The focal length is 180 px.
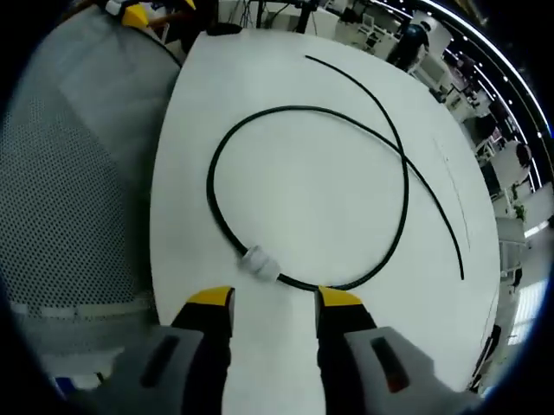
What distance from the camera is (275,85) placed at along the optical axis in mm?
241

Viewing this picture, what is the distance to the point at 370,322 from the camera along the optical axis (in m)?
0.06

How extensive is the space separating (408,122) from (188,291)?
48.9 cm

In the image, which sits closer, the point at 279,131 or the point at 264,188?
the point at 264,188

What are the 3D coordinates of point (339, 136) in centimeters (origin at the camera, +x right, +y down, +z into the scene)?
(8.6, -10.0, 22.5)

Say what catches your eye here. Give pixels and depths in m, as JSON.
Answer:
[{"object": "gland", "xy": [258, 262], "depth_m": 0.142}]

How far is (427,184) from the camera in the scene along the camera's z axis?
233mm

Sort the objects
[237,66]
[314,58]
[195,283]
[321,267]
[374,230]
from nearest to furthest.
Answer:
[195,283]
[321,267]
[374,230]
[237,66]
[314,58]

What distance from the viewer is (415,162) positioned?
25.0 centimetres

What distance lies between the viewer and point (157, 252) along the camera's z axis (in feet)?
0.46

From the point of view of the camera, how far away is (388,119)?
274mm

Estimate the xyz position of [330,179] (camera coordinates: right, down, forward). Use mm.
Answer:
(60, -33, 197)

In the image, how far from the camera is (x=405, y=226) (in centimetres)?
19.9

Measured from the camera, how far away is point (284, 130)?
20.9cm

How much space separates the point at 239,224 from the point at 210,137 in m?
0.11

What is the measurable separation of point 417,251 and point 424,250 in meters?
0.02

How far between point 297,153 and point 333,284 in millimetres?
146

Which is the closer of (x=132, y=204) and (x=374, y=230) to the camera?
(x=132, y=204)
